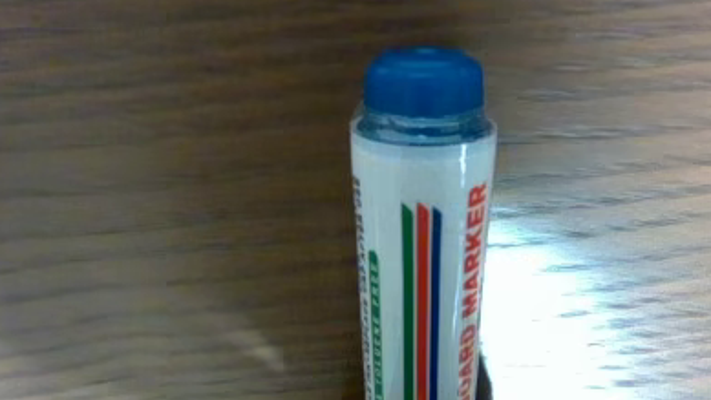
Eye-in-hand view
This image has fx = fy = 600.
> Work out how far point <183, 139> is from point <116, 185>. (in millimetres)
Somewhere around 11 mm.
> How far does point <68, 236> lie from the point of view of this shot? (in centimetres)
7.9 cm or so.
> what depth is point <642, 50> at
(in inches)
Somewhere near 2.8 in.
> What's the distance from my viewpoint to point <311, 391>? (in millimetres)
The camera is 90 mm from point <311, 391>.
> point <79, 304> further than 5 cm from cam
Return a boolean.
True
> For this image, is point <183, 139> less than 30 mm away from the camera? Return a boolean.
False
